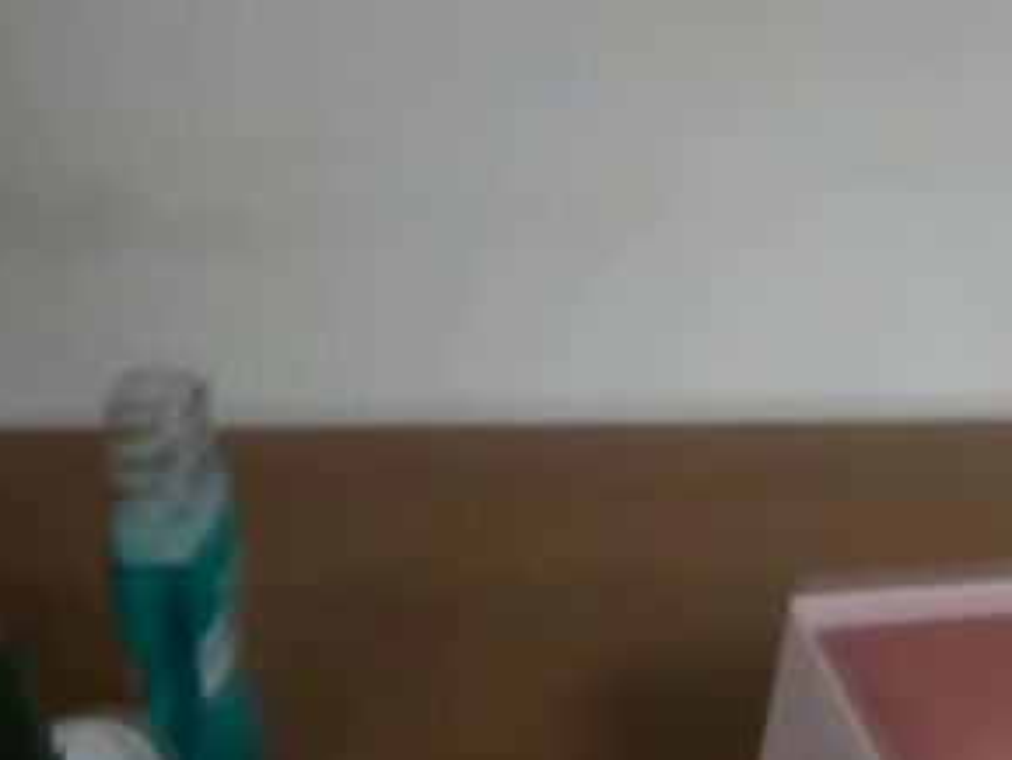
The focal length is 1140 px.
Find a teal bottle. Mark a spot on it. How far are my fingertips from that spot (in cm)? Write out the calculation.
Where the fingertips would meet: pixel (590, 695), depth ≈ 9.5 cm
Teal bottle: pixel (173, 551), depth ≈ 35.3 cm
Ahead = object depth - fingertip depth = 35.3 - 9.5 = 25.8 cm
Right of the fingertips ≈ -13.2 cm
Down from the fingertips ≈ 4.7 cm
Total distance = √(ahead² + right² + down²) = √(25.8² + (-13.2)² + 4.7²) = 29.4 cm
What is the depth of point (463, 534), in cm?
58.5
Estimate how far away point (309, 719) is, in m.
0.464
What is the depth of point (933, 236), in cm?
68.4
